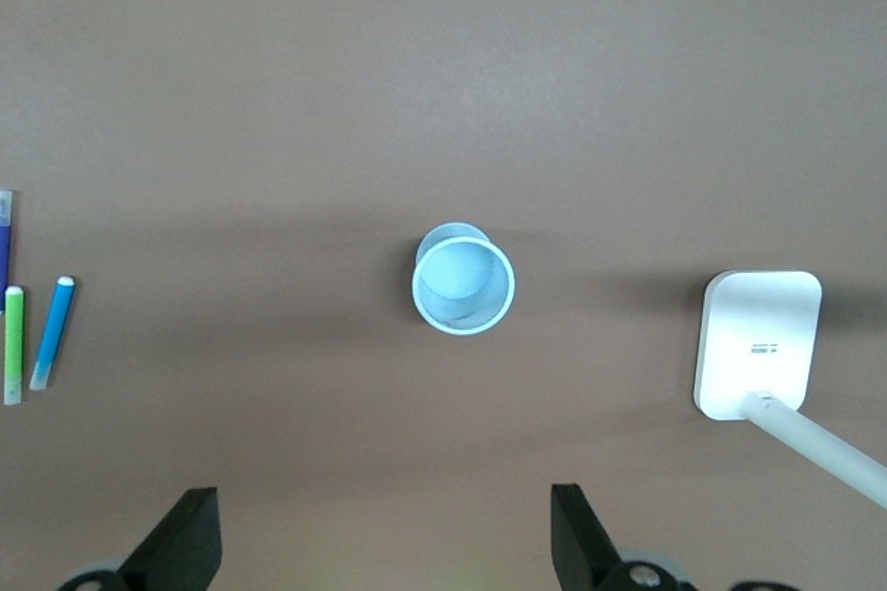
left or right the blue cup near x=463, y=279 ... Right.
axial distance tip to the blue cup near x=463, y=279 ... 0.425 metres.
